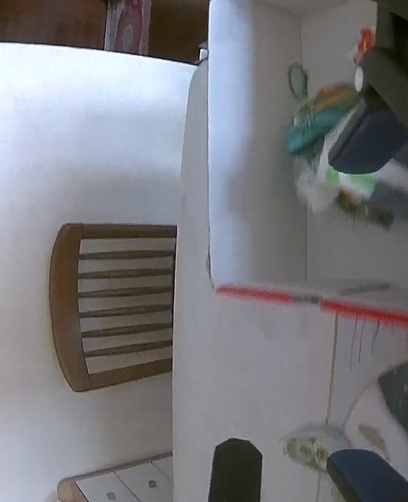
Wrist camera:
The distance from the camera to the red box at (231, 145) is 38.9 cm.
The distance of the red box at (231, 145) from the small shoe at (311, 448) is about 30.3 cm.
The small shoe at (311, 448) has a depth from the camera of 41.9 cm.
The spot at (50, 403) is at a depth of 123.1 cm.
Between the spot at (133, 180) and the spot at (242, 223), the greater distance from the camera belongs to the spot at (133, 180).
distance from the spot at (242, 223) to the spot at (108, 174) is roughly 98.0 cm
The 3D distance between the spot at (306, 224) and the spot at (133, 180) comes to 98.1 cm.
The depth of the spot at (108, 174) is 130.3 cm.
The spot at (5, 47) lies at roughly 109.8 cm from the camera.
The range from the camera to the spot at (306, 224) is 43.5 cm.
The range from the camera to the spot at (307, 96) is 42.6 cm.
